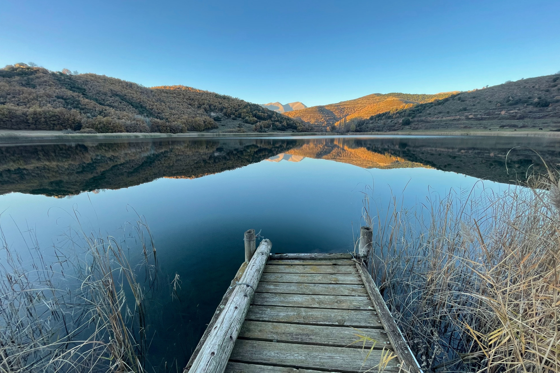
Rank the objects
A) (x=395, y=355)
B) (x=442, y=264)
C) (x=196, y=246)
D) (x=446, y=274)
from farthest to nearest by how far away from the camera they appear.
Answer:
1. (x=196, y=246)
2. (x=442, y=264)
3. (x=446, y=274)
4. (x=395, y=355)

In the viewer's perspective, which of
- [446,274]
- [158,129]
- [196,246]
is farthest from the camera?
[158,129]

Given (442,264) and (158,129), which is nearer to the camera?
(442,264)

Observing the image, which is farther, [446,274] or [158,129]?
[158,129]

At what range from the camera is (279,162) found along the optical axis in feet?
53.8

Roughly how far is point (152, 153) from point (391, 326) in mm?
22330

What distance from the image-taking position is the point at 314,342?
6.81 feet

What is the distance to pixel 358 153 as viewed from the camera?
19.8 m

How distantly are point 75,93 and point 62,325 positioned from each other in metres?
55.1

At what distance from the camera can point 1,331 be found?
2.44 meters

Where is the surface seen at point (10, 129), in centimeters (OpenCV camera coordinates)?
(-3653, -776, 2722)

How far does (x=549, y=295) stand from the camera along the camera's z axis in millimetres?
1295

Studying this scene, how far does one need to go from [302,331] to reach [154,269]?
131 inches

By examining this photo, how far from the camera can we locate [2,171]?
11164mm

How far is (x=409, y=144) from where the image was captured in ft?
89.5

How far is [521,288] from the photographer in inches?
63.7

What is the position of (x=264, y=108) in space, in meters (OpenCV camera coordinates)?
(-5.64, -29.43, 75.50)

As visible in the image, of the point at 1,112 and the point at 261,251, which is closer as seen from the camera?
the point at 261,251

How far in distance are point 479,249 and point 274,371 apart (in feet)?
14.9

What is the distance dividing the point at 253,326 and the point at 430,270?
9.98 ft

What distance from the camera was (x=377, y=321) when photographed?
7.66 ft

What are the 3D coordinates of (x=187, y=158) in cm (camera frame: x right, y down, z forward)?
(-800, -247, 1747)

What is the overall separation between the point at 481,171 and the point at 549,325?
13353 millimetres
